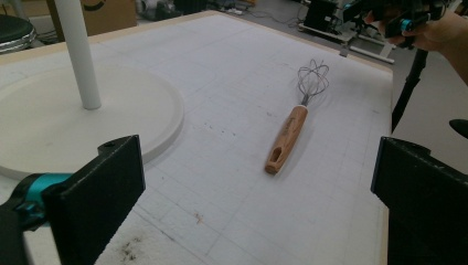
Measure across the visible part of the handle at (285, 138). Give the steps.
Real span: about 2.1 cm
Edges: (278, 135), (294, 143)
Span in the image = sqrt((294 - 278)^2 + (143 - 135)^2) = 18 px
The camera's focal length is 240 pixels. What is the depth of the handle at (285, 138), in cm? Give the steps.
Distance = focal length * real span / span in the image = 240 * 2.1 / 18 = 28.0 cm
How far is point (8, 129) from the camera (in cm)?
22.6
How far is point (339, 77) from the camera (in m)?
0.522
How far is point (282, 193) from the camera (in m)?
0.238
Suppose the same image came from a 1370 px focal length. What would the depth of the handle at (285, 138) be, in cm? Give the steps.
Distance = focal length * real span / span in the image = 1370 * 2.1 / 18 = 159.8 cm
